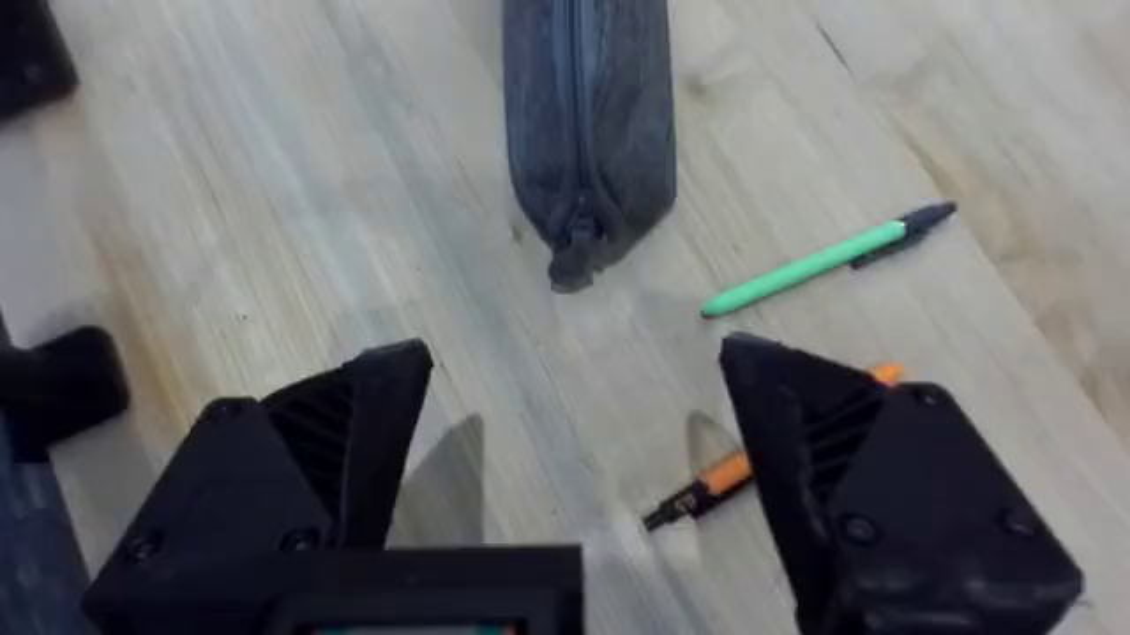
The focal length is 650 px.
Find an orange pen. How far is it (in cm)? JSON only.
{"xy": [719, 482], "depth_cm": 29.1}
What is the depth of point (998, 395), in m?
0.316
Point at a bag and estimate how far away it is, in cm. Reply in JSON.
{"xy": [590, 103], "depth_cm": 25.7}
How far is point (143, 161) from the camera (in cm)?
33.4
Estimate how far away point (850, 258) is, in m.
0.326
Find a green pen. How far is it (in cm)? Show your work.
Pixel: (896, 235)
Opposite edges: (703, 317), (955, 210)
Size in pixels = sqrt((955 - 703)^2 + (317 - 210)^2) = 274 px
Actual size ≈ 14.7 cm
Depth = focal length * actual size / size in pixels = 650 * 14.7 / 274 = 34.9 cm
